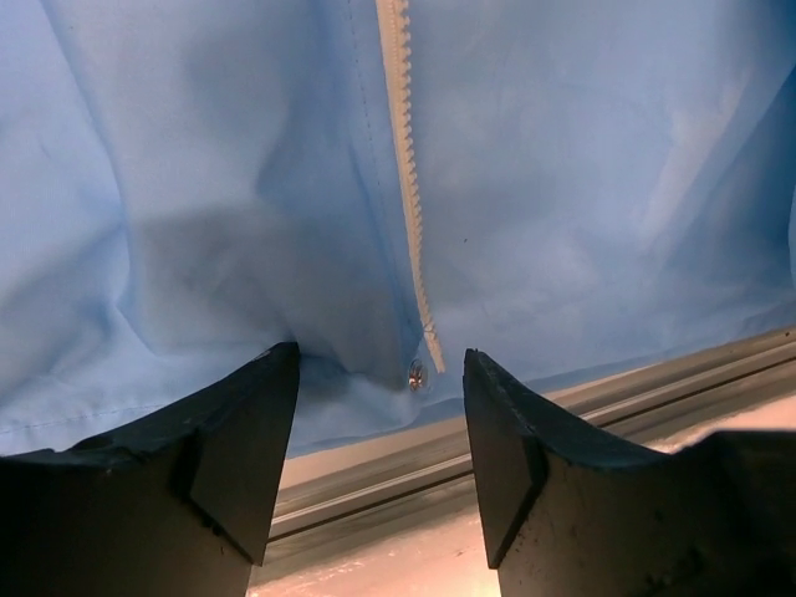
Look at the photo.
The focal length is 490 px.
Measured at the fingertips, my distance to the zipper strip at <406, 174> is 5.5 cm.
